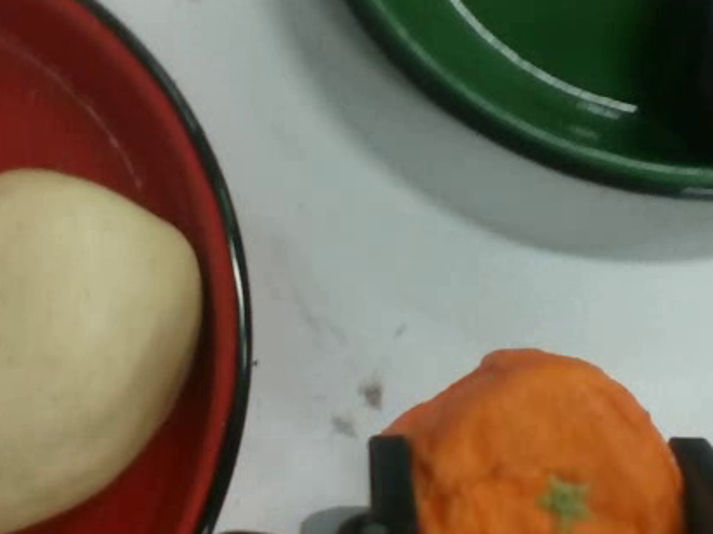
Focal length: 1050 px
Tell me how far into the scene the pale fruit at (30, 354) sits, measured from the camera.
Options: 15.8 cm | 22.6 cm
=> 22.6 cm
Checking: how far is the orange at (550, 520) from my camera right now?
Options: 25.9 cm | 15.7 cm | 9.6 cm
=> 15.7 cm
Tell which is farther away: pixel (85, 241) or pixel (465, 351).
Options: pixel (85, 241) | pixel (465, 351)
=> pixel (465, 351)
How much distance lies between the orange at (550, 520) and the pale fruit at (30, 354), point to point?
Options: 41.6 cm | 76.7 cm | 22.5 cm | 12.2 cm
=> 12.2 cm
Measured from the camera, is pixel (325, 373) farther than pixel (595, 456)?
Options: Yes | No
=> Yes
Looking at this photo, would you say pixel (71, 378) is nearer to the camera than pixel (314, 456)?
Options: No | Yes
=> Yes
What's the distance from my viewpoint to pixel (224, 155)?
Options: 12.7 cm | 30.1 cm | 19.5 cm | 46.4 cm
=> 30.1 cm
